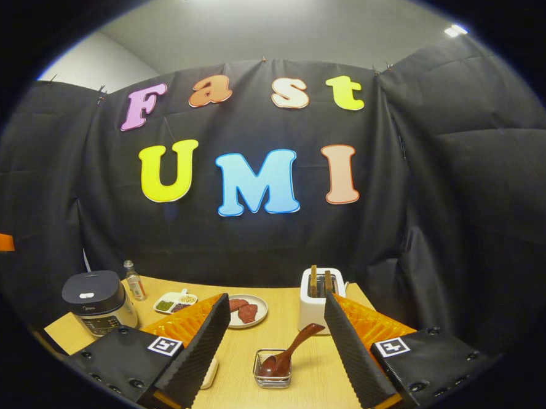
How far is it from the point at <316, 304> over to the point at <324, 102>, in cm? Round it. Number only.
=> 102
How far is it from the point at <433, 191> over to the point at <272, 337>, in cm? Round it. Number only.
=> 95
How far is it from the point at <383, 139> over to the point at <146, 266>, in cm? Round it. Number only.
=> 151
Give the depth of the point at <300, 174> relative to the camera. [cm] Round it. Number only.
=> 88
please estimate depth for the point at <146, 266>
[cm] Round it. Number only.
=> 84
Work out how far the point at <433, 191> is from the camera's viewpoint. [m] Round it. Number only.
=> 0.69
